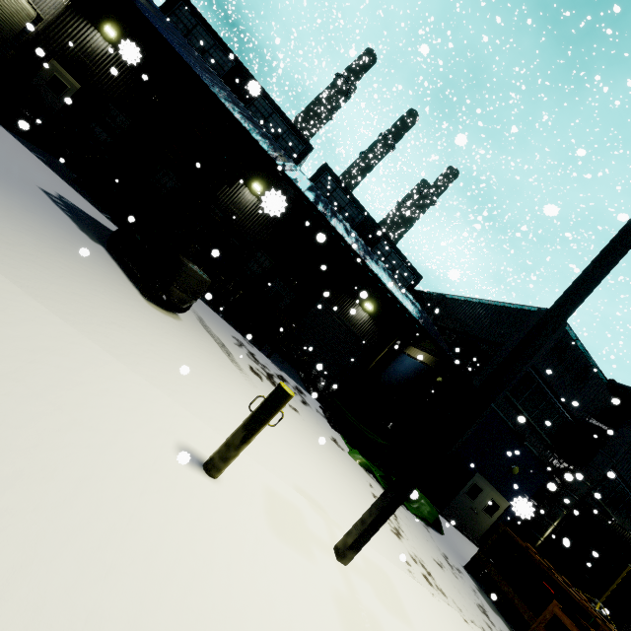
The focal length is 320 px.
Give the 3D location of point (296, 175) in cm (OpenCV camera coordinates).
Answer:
(-87, -633, 1422)

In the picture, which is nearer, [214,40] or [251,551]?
[251,551]

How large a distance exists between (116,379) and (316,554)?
116 inches

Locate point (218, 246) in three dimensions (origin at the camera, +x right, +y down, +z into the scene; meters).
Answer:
(-3.73, -2.63, 12.12)

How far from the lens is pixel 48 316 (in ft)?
10.8

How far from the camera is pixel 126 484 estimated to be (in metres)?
2.35

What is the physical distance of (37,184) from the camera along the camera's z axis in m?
7.54

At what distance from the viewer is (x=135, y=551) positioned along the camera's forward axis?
200cm

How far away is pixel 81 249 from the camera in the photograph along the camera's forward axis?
215 inches

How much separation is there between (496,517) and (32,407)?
19420 millimetres

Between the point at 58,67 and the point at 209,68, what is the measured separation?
269 inches

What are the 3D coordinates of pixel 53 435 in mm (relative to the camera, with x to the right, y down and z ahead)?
(-1838, 841, 2215)

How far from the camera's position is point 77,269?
208 inches

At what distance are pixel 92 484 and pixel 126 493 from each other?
249 millimetres

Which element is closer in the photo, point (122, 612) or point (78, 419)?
point (122, 612)

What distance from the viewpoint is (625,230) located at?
4.17m

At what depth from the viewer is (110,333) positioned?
4.38 metres

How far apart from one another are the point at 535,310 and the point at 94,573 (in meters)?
17.8

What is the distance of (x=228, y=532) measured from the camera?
2783mm

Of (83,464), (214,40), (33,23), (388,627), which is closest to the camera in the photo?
(83,464)

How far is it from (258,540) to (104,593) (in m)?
1.59

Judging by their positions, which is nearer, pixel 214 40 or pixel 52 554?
pixel 52 554

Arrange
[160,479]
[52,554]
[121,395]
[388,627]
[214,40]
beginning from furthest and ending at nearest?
[214,40], [388,627], [121,395], [160,479], [52,554]
